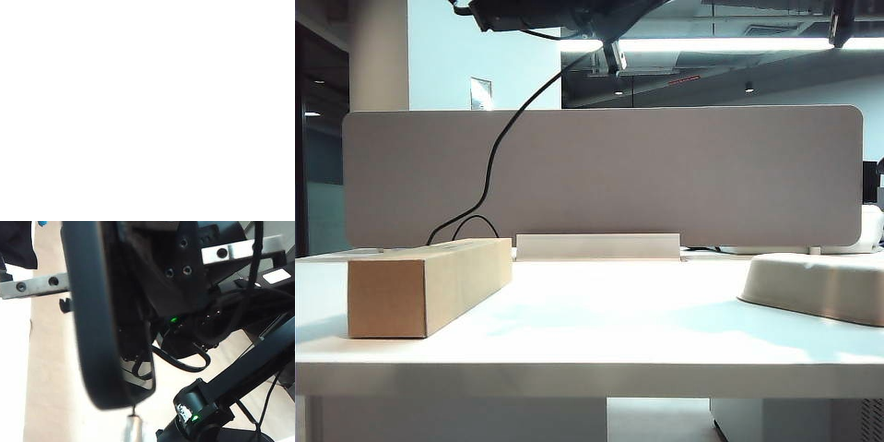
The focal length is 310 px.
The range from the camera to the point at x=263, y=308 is 36 centimeters.
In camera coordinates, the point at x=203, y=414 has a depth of 46 centimeters.
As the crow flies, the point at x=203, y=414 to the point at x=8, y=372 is 31 centimeters.
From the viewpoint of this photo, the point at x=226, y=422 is 48 centimeters away.
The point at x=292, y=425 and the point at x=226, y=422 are 286 centimeters apart.
